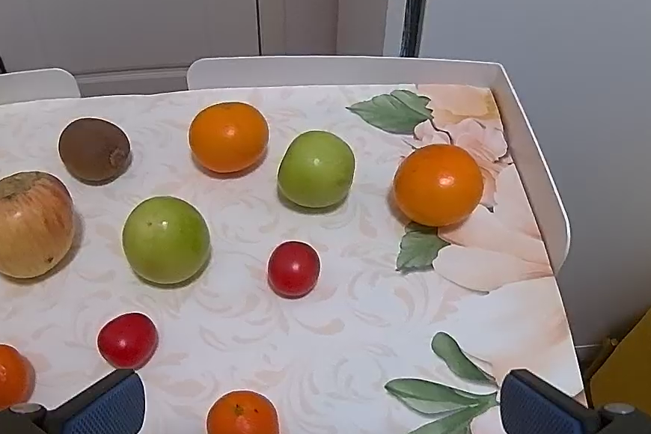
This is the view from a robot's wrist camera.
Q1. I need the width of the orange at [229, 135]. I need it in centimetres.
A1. approx. 5.8 cm

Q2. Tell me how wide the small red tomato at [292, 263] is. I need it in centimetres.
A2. approx. 3.2 cm

